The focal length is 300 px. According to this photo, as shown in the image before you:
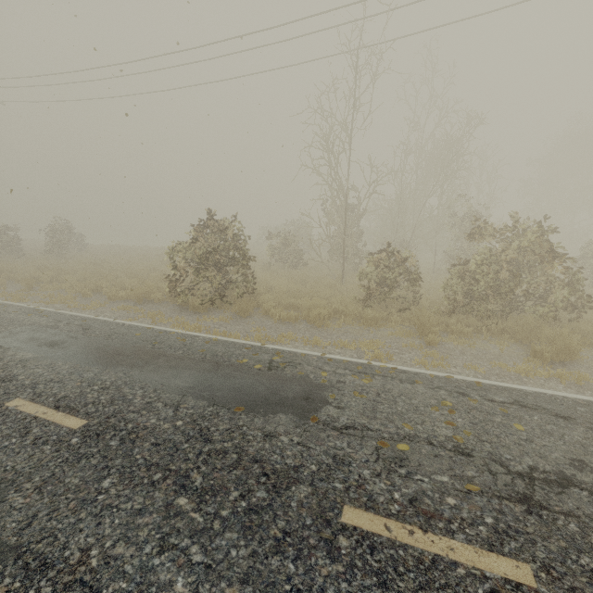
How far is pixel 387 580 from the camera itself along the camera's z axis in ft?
7.47

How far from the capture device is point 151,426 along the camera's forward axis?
394 centimetres

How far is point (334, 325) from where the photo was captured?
8750 millimetres

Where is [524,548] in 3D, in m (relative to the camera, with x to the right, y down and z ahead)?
(1.94, 2.14, 2.52)

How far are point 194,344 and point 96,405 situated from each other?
260cm

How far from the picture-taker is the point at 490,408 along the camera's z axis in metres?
4.59

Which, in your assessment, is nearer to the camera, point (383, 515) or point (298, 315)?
point (383, 515)

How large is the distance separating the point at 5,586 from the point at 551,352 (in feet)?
30.6

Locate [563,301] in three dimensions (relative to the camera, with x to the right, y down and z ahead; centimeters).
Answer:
(772, 15, 856)

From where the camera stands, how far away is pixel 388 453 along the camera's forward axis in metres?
3.56

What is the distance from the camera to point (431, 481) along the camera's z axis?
3.17 meters

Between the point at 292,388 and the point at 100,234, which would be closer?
the point at 292,388

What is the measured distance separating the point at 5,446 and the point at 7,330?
5.37m

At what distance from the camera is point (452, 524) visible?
2707mm

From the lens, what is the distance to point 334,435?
3840mm

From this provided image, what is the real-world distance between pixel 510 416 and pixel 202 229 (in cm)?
942

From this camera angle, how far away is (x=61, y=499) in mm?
2889

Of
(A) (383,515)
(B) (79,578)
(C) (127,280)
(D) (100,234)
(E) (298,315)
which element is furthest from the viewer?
(D) (100,234)

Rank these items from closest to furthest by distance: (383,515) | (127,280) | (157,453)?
(383,515) → (157,453) → (127,280)

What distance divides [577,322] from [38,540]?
11.4 meters

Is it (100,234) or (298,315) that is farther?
(100,234)

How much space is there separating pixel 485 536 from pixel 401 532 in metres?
0.73

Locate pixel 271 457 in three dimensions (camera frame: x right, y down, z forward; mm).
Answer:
(-297, 1874, 3457)
